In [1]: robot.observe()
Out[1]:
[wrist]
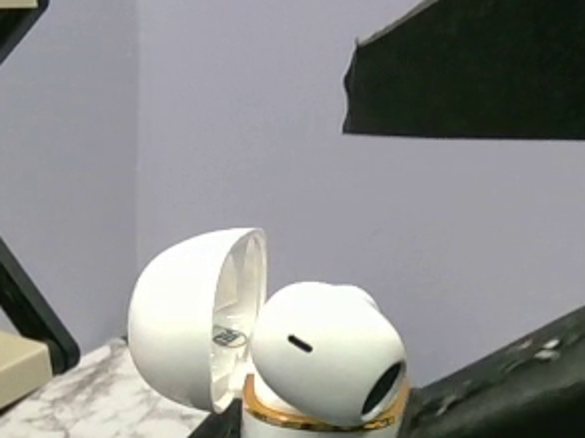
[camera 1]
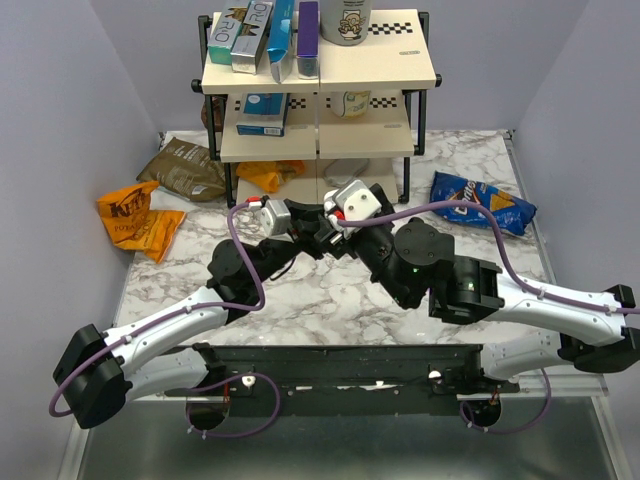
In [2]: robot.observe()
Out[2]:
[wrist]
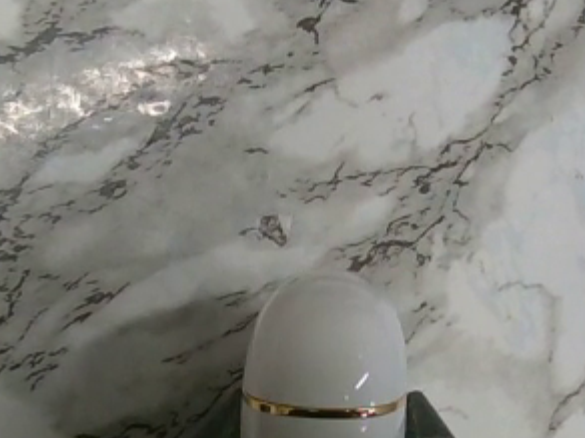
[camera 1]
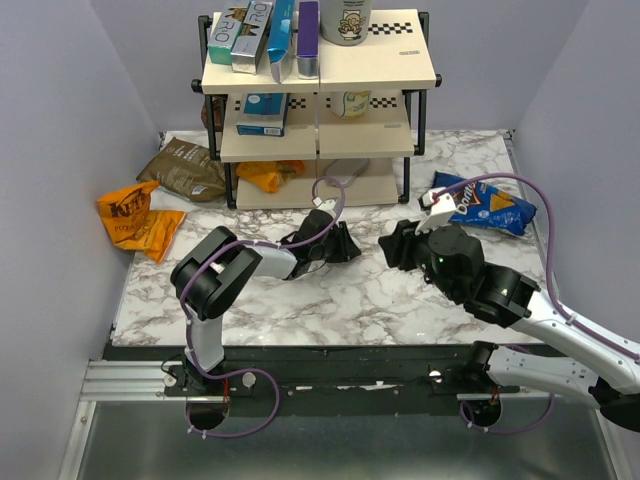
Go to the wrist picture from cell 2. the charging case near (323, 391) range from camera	11.4 cm
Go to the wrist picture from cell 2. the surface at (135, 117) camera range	14.6 cm
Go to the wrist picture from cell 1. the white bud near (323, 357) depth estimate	9.5 cm
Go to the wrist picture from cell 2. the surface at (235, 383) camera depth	15.3 cm
